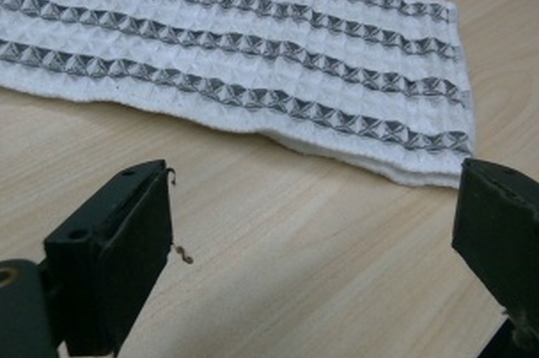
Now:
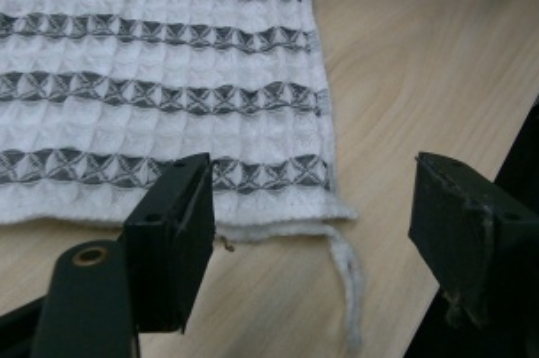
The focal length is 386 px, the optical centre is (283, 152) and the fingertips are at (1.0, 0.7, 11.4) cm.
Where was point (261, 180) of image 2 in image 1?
[420, 143]
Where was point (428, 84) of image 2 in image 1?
out of view
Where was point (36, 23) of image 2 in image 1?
[247, 3]
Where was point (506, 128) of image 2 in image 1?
out of view
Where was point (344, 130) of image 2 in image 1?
[480, 125]
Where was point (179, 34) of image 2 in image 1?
[354, 30]
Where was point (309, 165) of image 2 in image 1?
[460, 139]
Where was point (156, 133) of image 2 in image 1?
[342, 95]
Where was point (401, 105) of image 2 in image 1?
[527, 115]
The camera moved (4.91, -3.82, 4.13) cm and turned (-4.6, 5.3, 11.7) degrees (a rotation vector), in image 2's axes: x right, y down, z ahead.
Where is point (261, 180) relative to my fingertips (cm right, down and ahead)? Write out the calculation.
Same point in image 1: (420, 143)
Lens distortion: small
With the camera's turn undone = (420, 143) rotated by (4.6, -5.3, -11.7) degrees = (374, 89)
Disparity in x = 374 - 261 = 113 px
Pixels from centre = 374 - 283 = 91 px
Depth = (focal length * move right - pixels from centre * move ahead) / disparity = (386 * 4.91 - 91 * 4.13) / 113 = (1895.26 - 375.83) / 113 = 1519.43 / 113 = 13.4 cm
Right of the camera = (x - centre x) * depth / focal length = (261 - 283) * 13.4 / 386 = -0.8 cm
Down from the camera = (y - centre y) * depth / focal length = (180 - 152) * 13.4 / 386 = 1.0 cm
Offset = (right, down, depth) - fingertips = (-0.8, 1.0, 13.4) - (1.0, 0.7, 11.4) = (-1.8, 0.3, 2.0) cm
Is that point where the fingertips would close? no
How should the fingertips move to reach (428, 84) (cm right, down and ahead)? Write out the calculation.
Same point in image 1: out of view, so can't triangulate
Estimated depth: about 16.9 cm
Right of the camera = (x - centre x) * depth / focal length = (428 - 283) * 16.9 / 386 = 6.3 cm
Down from the camera = (y - centre y) * depth / focal length = (84 - 152) * 16.9 / 386 = -3.0 cm
Offset = (right, down, depth) - fingertips = (6.3, -3.0, 16.9) - (1.0, 0.7, 11.4) = (5.3, -3.7, 5.5) cm
Is that point where the fingertips would close? no
